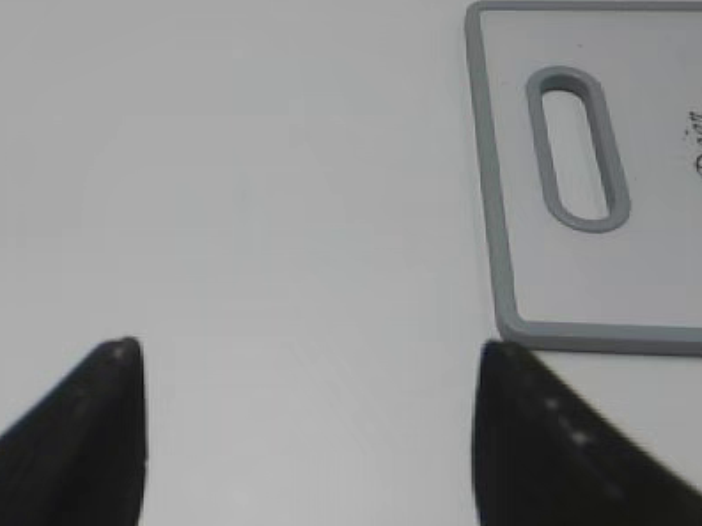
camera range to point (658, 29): 0.497m
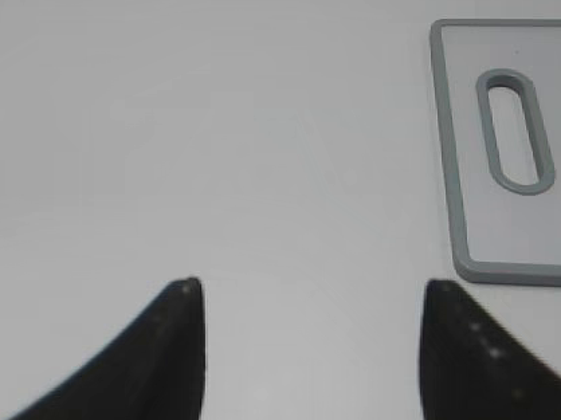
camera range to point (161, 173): 0.436m
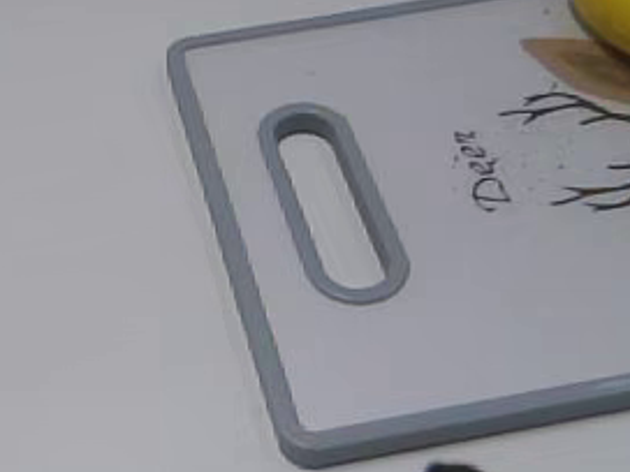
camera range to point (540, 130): 0.493m
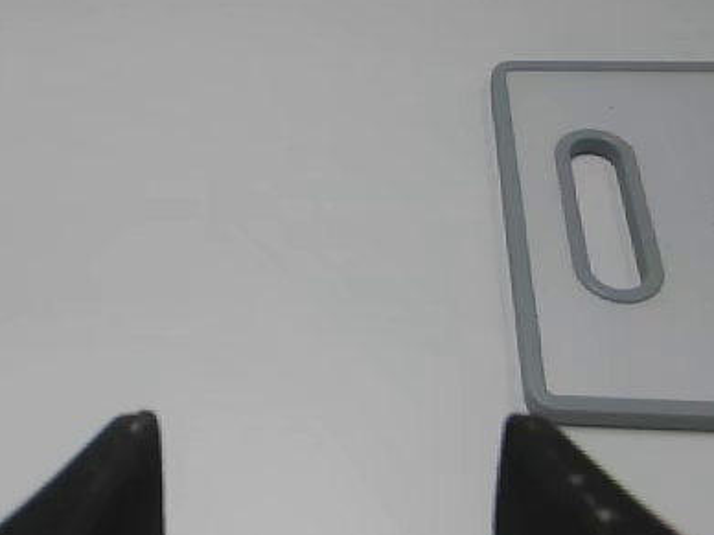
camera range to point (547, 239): 0.436m
